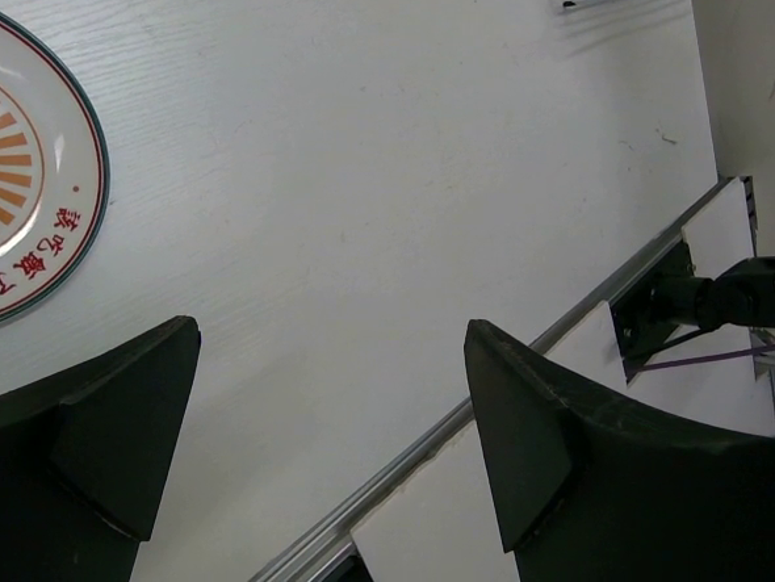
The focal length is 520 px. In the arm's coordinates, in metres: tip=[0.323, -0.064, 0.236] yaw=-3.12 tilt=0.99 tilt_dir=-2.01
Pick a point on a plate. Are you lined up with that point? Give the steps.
Plate: at (22, 160)
Spot straight below the gripper: (152, 286)
Gap right in the picture ≈ -0.071 m
Gap up in the picture ≈ 0.076 m
Picture right, in the arm's axes = (cos(yaw), sin(yaw)) = (cos(-3.12), sin(-3.12)) = (-1.000, -0.022)
Picture up, in the arm's axes = (-sin(yaw), cos(yaw)) = (0.022, -1.000)
Move = gap right × picture right + gap up × picture up = -0.071 × (-1.000, -0.022) + 0.076 × (0.022, -1.000) = (0.073, -0.074) m
Target = tip + move = (0.323, -0.064) + (0.073, -0.074) = (0.396, -0.138) m
Length of the move = √(0.073² + (-0.074)²) = 0.104 m
Lined up (within 0.02 m)? 0.104 ≥ 0.02, so no
